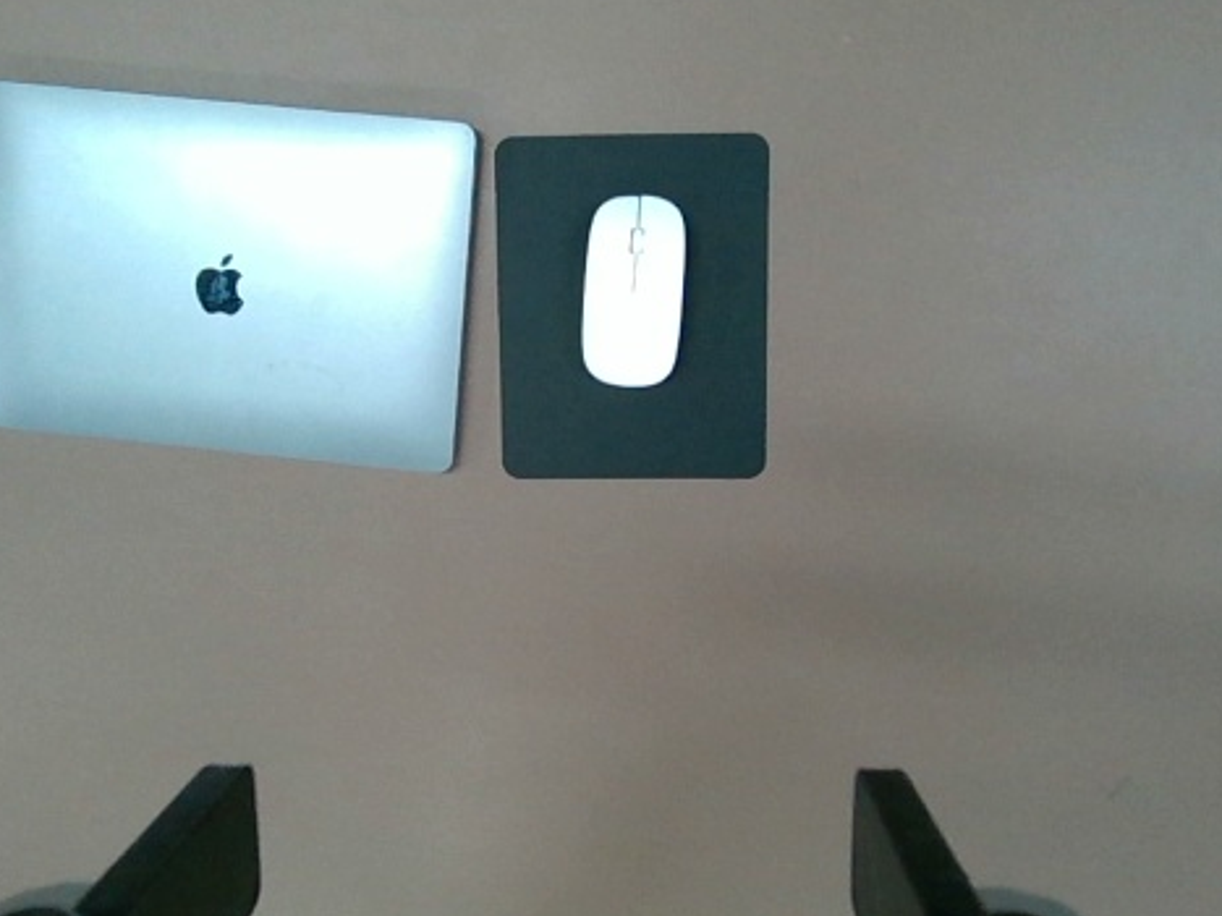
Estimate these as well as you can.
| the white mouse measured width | 2.3in |
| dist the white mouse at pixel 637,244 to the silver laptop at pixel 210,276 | 10.4in |
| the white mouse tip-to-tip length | 4.5in |
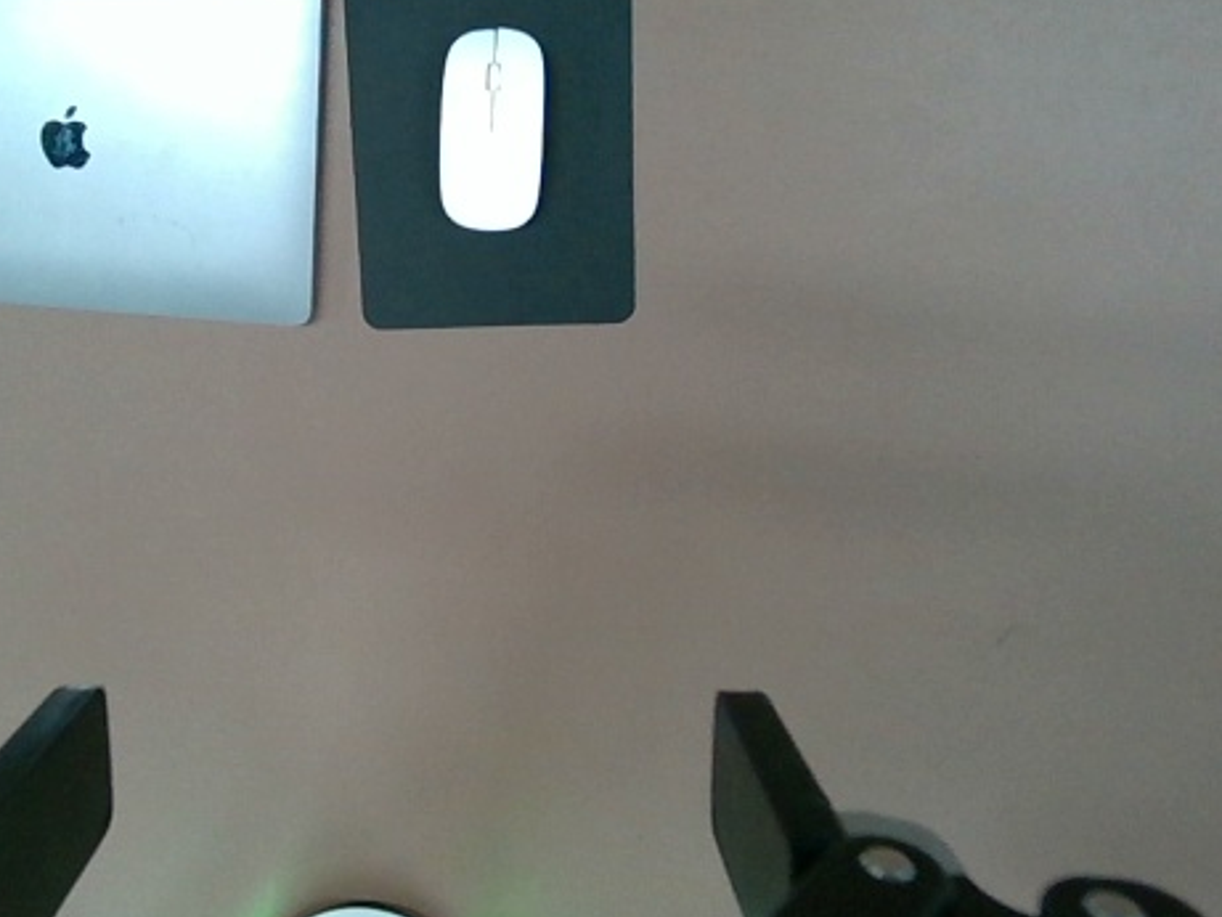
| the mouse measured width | 2.3in |
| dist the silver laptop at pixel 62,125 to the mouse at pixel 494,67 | 10.2in |
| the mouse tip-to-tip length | 4.5in |
